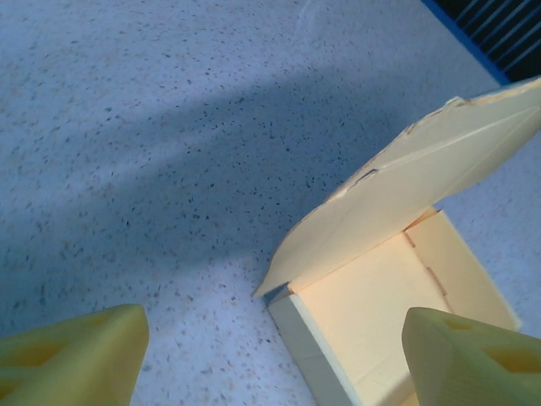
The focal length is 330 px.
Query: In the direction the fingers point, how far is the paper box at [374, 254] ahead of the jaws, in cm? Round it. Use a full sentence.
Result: Depth-wise, along the approach, the paper box at [374, 254] lies in front of the fingers by 16 cm.
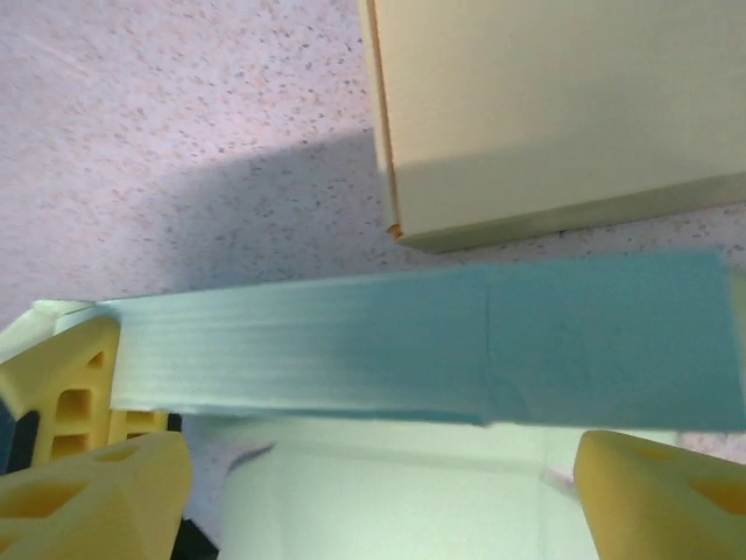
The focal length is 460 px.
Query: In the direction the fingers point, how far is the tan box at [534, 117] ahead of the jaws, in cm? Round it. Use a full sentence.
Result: Depth-wise, along the approach, the tan box at [534, 117] lies in front of the fingers by 9 cm.
